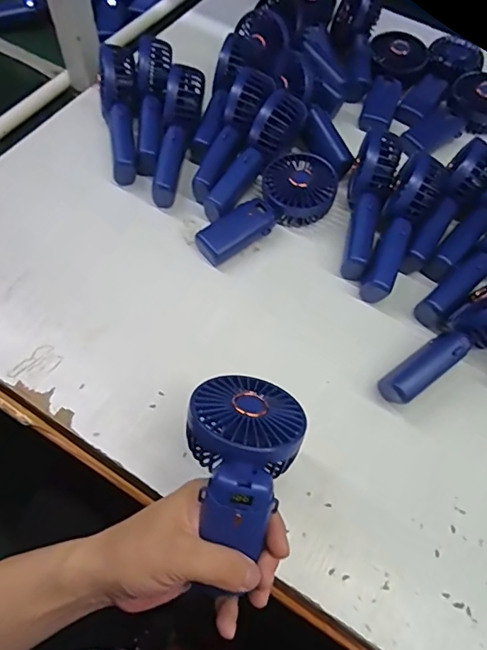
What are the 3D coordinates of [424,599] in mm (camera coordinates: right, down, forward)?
(149, 226, 405)

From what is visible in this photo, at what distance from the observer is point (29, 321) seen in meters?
0.510

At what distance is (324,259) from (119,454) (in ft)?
1.015

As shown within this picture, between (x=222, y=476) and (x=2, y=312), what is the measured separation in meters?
0.330

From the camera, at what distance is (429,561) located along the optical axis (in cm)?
42.0

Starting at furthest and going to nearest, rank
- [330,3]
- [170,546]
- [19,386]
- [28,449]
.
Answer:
[28,449]
[330,3]
[19,386]
[170,546]

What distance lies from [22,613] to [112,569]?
72 millimetres

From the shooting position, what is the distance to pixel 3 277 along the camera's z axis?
535 mm

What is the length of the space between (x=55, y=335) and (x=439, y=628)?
1.428ft

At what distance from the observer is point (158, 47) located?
636mm

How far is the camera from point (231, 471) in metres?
0.317

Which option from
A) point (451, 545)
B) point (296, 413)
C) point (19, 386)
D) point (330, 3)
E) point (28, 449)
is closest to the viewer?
point (296, 413)

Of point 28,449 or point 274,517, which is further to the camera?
point 28,449

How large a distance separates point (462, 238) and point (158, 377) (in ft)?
1.220

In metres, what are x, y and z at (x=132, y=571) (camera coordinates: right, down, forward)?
(-0.069, 0.153, 0.305)

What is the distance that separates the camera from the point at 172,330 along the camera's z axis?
0.518 meters

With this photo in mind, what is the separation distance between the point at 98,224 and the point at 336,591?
1.479 feet

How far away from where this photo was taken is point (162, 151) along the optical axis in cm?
57.0

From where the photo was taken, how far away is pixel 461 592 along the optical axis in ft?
1.345

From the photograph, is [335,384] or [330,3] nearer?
[335,384]

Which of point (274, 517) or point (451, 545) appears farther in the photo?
point (451, 545)

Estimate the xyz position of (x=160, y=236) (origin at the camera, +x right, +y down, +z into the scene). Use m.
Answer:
(-0.098, -0.103, 0.576)

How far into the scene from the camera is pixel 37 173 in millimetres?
609
